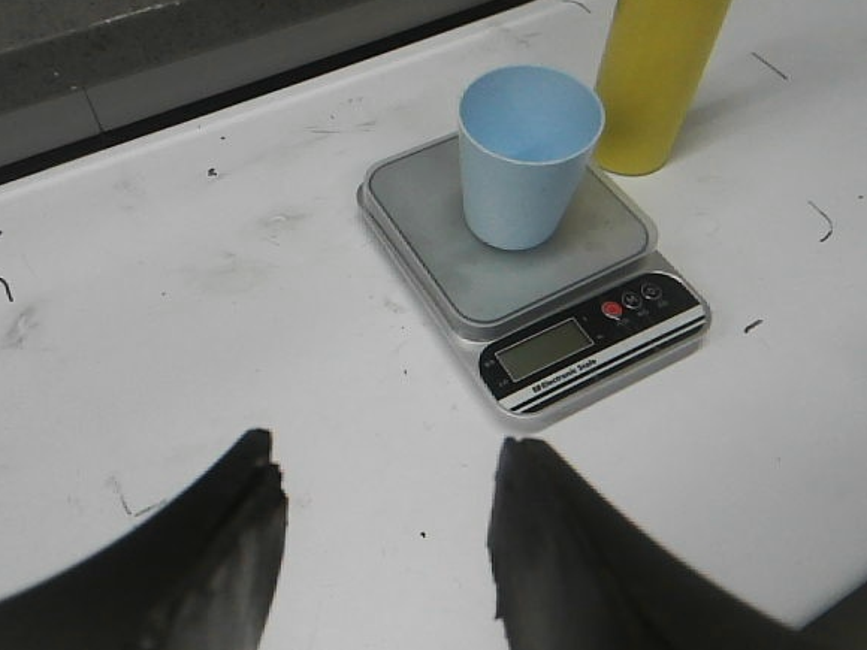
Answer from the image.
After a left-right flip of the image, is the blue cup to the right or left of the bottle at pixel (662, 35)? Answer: right
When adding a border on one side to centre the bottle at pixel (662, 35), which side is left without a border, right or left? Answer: left
